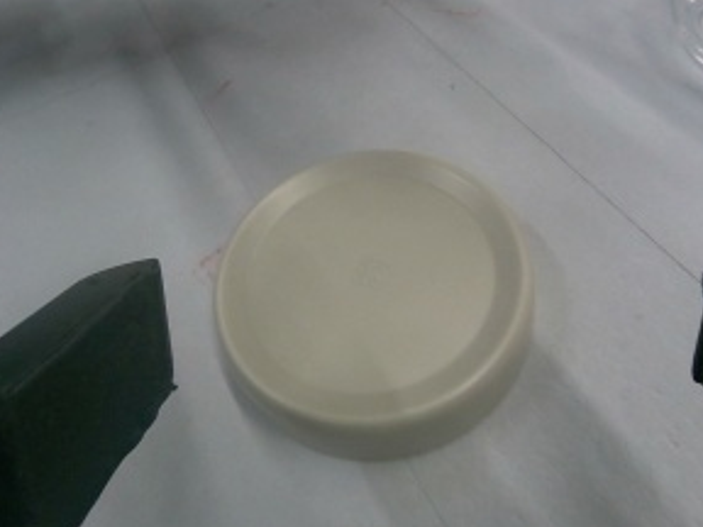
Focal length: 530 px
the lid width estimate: 7.8 cm
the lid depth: 13.0 cm
